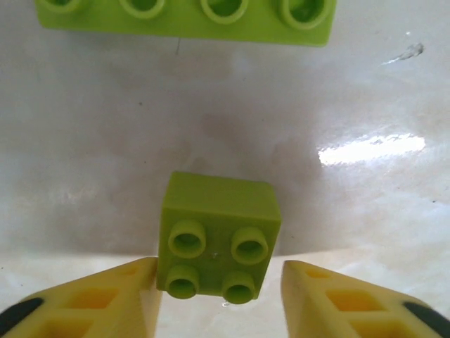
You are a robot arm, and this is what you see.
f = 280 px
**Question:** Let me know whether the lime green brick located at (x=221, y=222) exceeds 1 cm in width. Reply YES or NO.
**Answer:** YES.

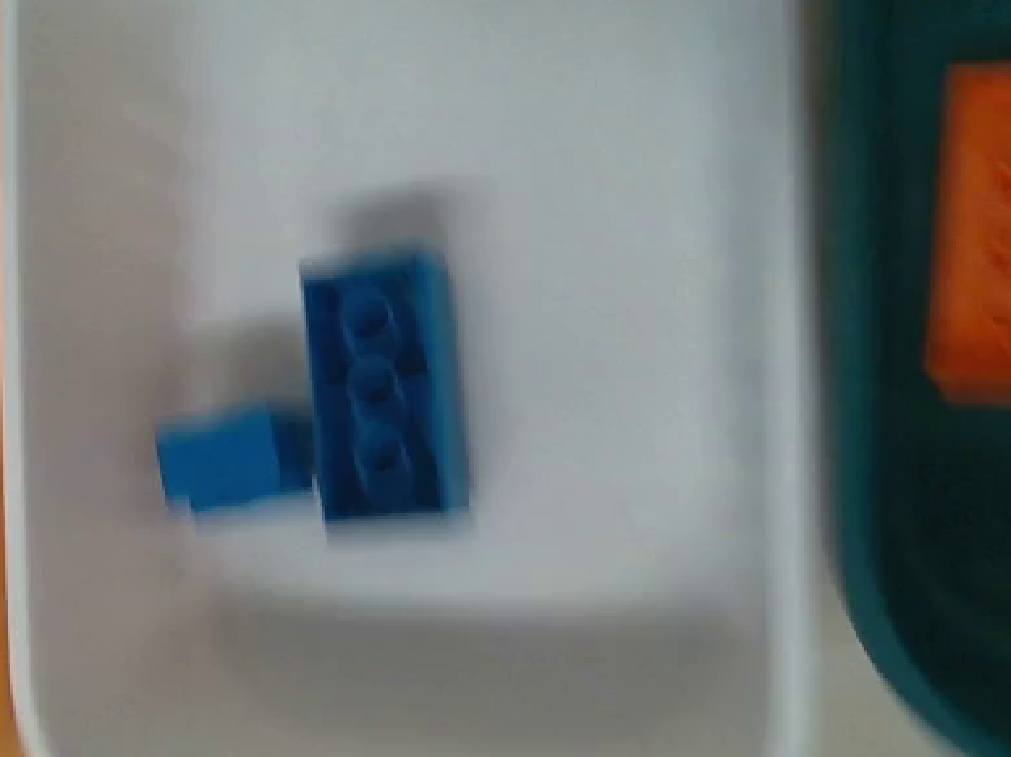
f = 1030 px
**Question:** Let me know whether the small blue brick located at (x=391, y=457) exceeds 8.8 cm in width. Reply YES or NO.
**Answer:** NO.

